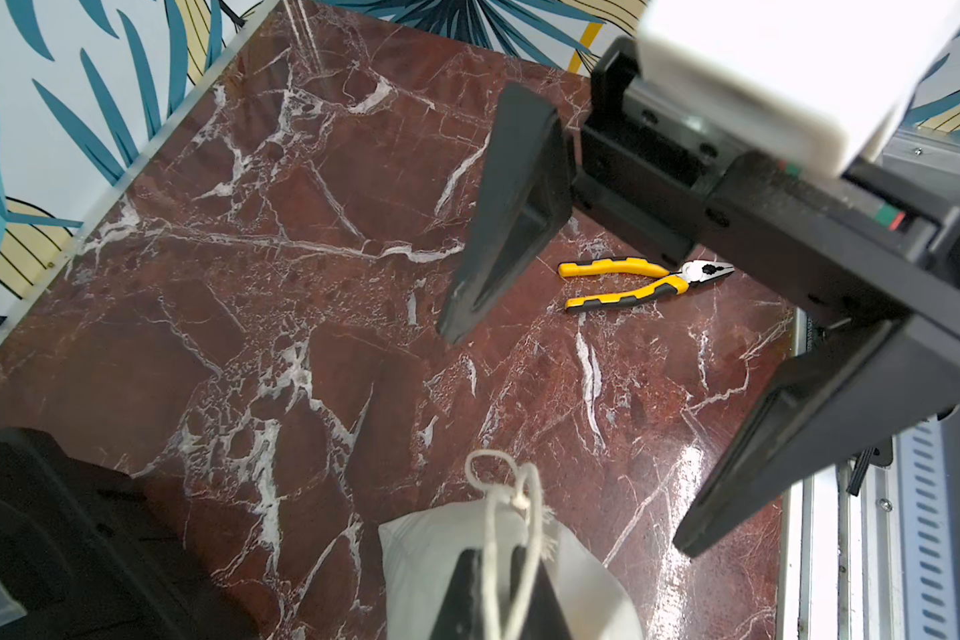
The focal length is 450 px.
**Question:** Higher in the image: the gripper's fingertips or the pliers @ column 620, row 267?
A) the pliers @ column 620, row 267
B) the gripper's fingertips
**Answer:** A)

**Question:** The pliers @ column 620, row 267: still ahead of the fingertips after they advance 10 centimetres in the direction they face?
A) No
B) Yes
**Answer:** B)

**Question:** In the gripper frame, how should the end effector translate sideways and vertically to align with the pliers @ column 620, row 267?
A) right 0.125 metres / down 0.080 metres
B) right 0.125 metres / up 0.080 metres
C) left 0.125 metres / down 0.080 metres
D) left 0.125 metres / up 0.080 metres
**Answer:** A)

